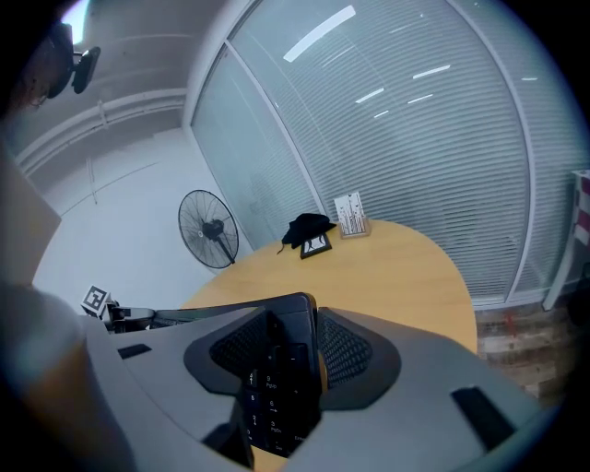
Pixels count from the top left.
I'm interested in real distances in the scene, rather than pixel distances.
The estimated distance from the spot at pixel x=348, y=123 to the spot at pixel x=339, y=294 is 684 millimetres.
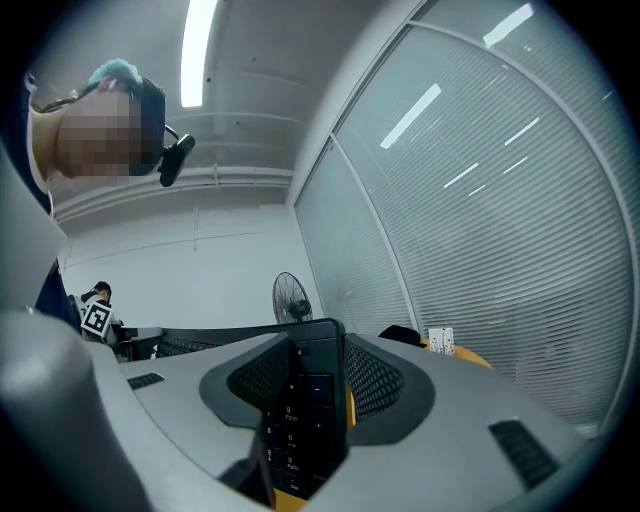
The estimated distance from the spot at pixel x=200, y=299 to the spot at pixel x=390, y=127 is 2189 millimetres.
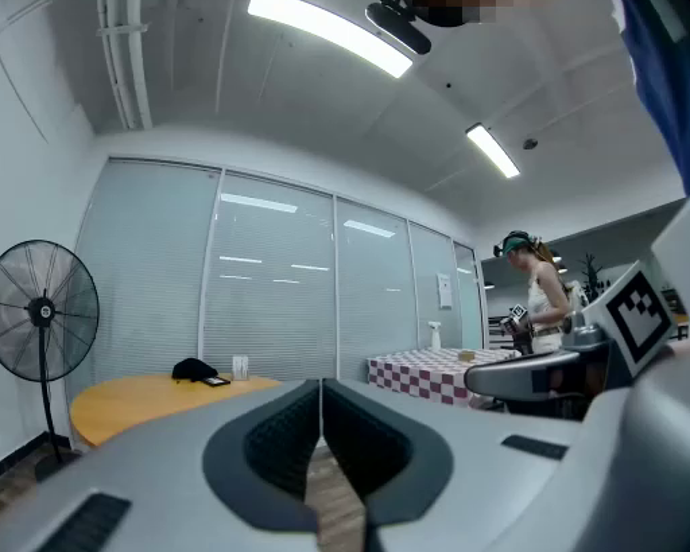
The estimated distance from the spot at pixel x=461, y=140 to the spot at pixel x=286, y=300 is 3244 millimetres.
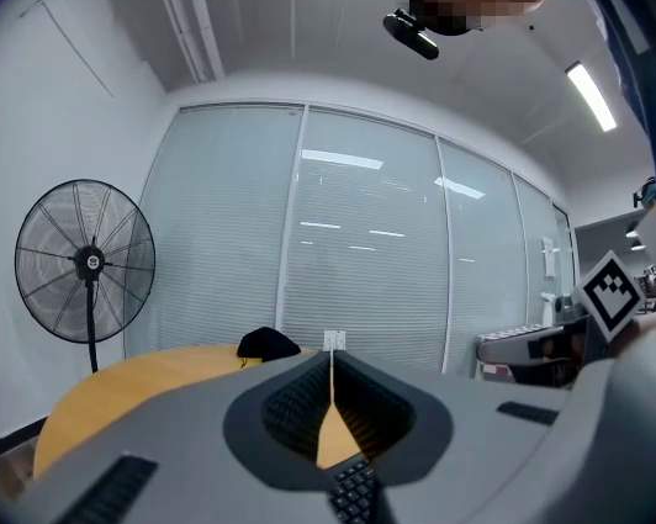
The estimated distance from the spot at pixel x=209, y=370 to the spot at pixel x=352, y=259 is 854 millimetres.
